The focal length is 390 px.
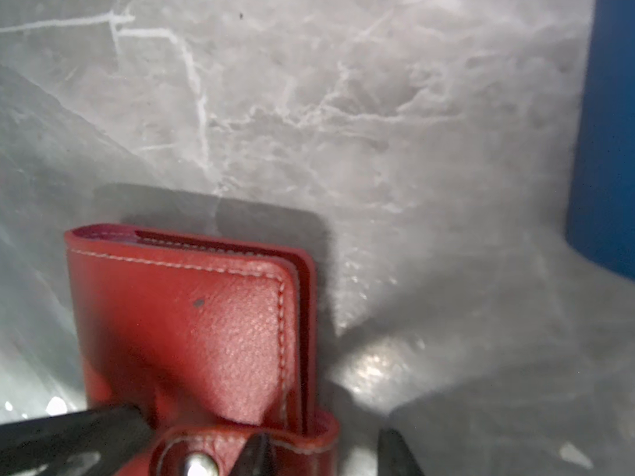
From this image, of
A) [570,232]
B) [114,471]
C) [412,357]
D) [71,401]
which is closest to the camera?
[570,232]

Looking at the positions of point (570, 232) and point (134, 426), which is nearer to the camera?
point (570, 232)

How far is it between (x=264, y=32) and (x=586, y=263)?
0.082m

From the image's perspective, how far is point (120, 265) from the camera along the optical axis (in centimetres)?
10.2

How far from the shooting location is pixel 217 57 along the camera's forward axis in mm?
98

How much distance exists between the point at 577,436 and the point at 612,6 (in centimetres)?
7.6

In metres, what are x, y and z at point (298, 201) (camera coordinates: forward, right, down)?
(0.096, -0.004, -0.009)

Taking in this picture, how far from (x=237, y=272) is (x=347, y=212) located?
0.029m

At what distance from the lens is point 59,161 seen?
13.0 centimetres

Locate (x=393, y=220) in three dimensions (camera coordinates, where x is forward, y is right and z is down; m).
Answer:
(0.088, 0.017, -0.004)

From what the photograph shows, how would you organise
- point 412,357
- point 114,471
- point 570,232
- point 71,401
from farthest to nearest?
point 71,401 → point 114,471 → point 412,357 → point 570,232

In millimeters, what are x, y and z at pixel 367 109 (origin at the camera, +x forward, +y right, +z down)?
(85, 11, -27)

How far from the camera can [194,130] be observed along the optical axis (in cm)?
10.5

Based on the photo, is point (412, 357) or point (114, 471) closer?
point (412, 357)

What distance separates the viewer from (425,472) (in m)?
0.097

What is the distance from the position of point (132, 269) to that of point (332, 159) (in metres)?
0.057

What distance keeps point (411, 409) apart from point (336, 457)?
2.2cm

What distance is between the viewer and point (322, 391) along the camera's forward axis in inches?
4.12

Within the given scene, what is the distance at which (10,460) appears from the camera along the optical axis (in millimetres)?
94

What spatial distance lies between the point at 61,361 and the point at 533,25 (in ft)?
0.590

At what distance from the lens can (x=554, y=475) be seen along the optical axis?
84 millimetres

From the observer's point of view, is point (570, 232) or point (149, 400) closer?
point (570, 232)

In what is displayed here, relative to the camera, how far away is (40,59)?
12.5cm
